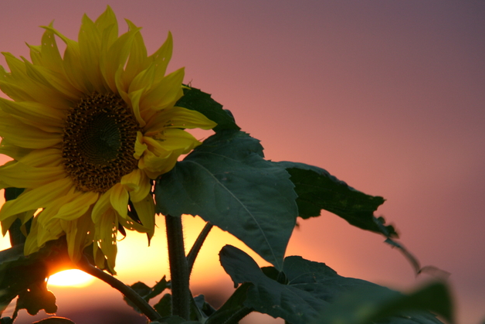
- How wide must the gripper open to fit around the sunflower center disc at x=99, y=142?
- Approximately 0.072 meters.
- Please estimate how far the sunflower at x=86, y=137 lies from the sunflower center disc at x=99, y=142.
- Approximately 0.010 meters.
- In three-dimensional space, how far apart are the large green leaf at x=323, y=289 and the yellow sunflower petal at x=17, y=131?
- Approximately 0.246 meters.
